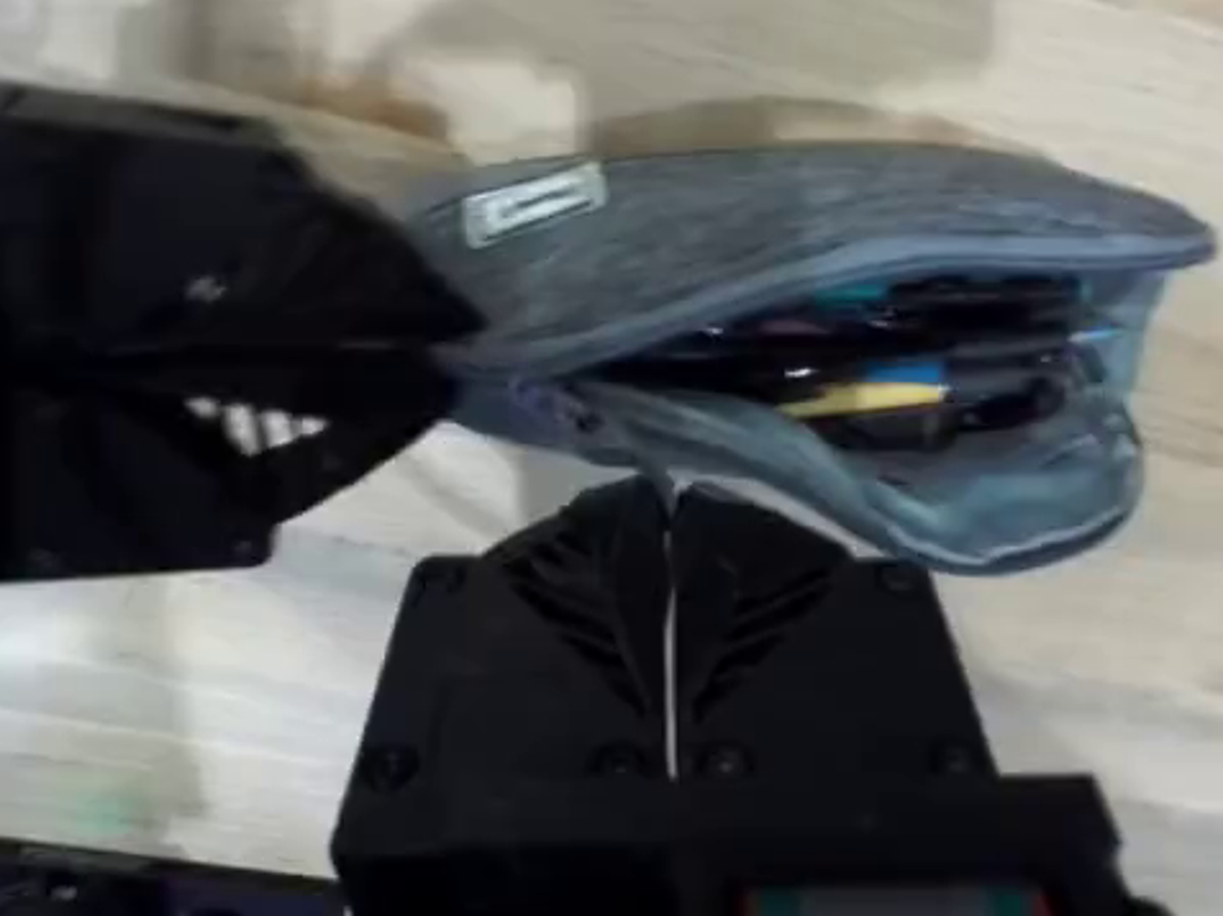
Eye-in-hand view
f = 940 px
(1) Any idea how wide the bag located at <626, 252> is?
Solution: 89 mm.
